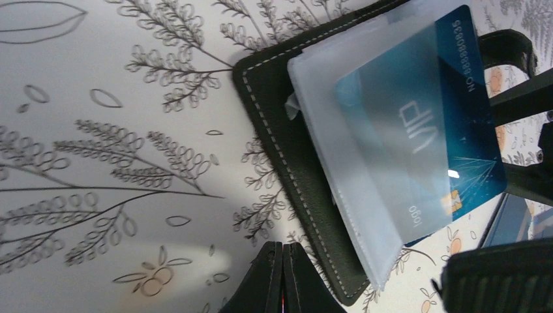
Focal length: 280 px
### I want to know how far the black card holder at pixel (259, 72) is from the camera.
~87 mm

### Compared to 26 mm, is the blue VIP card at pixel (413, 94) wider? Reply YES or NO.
YES

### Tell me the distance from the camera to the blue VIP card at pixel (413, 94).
~100 mm

